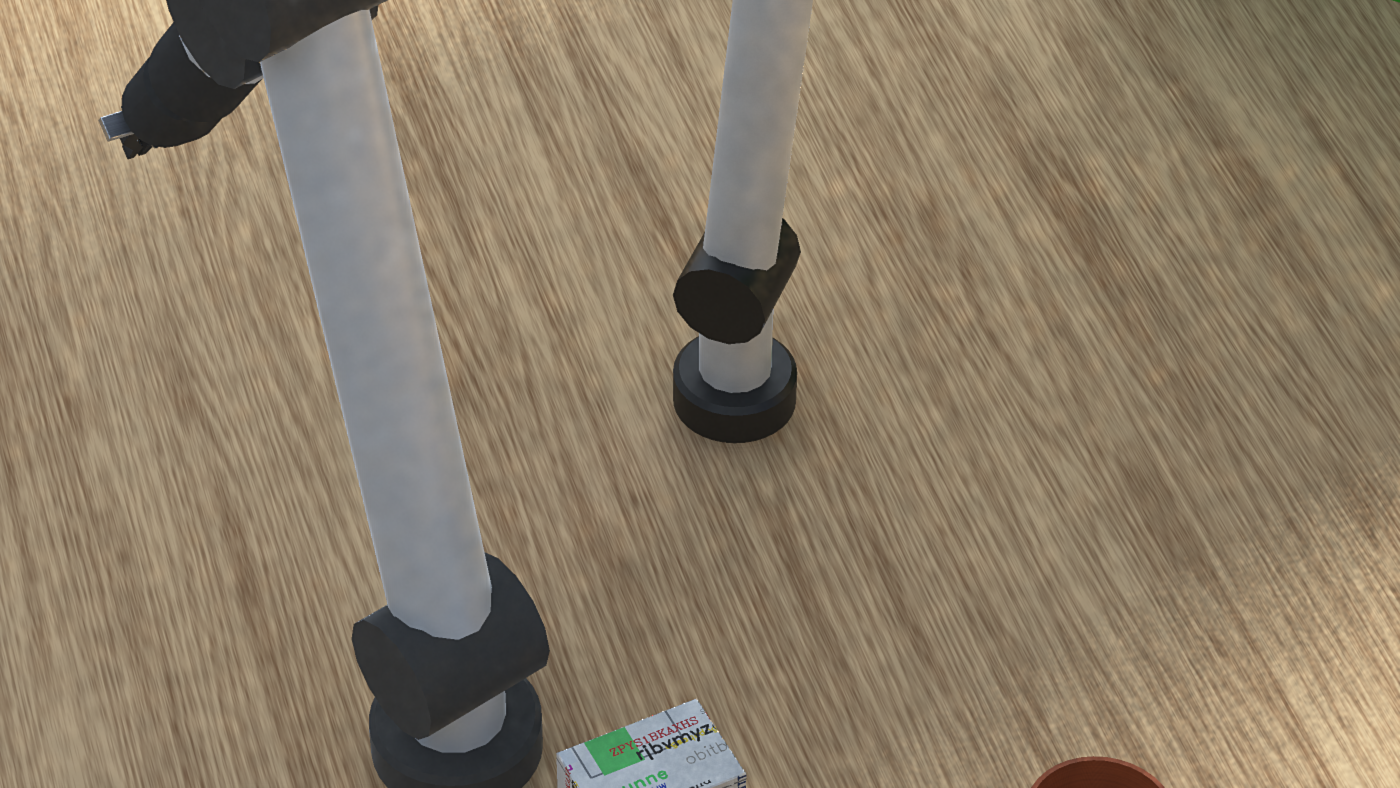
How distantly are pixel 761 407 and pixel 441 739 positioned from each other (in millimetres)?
362

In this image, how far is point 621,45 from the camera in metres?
2.659

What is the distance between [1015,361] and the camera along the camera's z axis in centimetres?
241.8

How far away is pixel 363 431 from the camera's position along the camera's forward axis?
1.973 meters

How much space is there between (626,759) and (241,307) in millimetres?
631

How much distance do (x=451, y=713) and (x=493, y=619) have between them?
0.062 m

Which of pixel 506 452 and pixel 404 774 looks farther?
pixel 506 452

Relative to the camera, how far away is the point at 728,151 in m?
2.195

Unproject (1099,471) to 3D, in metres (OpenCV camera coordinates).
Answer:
(0.271, 0.053, 2.343)

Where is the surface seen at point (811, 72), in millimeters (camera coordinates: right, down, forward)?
(85, -246, 2638)

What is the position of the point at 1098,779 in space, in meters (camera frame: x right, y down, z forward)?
(0.239, 0.231, 2.067)

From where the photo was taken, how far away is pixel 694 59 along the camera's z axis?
104.23 inches

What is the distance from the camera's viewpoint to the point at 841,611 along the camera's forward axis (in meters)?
2.253

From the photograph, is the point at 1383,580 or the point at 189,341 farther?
the point at 189,341

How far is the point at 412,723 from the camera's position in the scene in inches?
82.00

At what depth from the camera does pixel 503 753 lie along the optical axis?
2122 mm

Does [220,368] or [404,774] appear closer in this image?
[404,774]

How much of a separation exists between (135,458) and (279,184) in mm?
289

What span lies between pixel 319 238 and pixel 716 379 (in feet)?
1.645

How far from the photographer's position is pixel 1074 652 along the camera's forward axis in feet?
7.314

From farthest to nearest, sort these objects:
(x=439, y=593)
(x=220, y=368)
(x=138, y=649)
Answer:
(x=220, y=368) → (x=138, y=649) → (x=439, y=593)

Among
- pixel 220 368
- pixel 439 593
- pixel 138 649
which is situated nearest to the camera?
pixel 439 593

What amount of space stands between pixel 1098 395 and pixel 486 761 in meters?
0.541
